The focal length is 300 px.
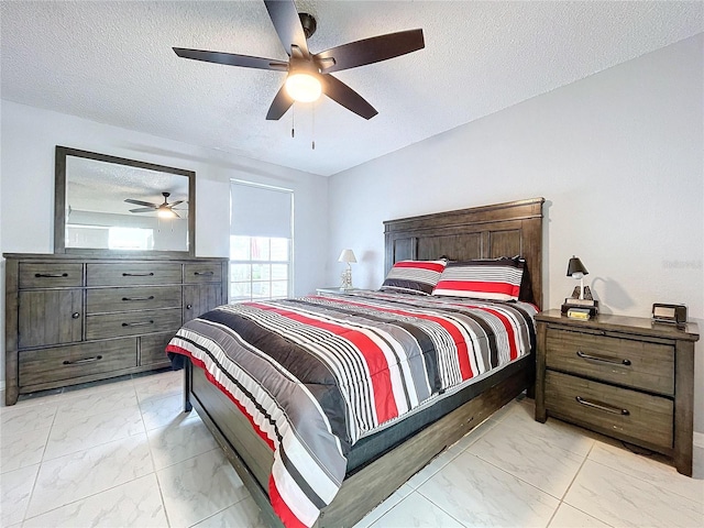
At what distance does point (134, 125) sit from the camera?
3.13m

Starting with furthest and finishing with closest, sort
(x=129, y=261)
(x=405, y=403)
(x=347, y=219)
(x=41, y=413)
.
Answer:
(x=347, y=219) → (x=129, y=261) → (x=41, y=413) → (x=405, y=403)

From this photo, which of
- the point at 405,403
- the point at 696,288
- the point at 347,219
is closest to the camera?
the point at 405,403

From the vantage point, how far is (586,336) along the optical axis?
190 cm

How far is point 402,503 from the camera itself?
4.61 ft

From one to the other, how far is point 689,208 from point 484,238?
134cm

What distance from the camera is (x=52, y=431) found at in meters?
2.00

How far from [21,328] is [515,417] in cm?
397

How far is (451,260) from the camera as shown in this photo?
318cm

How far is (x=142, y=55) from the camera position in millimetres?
2100

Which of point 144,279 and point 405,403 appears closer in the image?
point 405,403

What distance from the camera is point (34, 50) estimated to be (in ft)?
6.69

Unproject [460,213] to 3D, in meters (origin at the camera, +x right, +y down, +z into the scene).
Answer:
(1.13, -0.52, 3.11)

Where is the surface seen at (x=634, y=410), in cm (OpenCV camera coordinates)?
(163, 85, 172)

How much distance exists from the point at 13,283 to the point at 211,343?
6.87 feet

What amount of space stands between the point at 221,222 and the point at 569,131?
3.79 meters

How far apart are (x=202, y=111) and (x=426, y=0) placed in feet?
7.20

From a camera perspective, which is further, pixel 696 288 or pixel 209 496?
pixel 696 288

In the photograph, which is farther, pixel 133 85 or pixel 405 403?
pixel 133 85

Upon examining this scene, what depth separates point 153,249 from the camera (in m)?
3.28

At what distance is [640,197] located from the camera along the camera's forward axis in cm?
212

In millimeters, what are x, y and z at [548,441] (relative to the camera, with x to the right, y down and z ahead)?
(1233, 1116, 1873)

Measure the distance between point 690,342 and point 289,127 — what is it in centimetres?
349
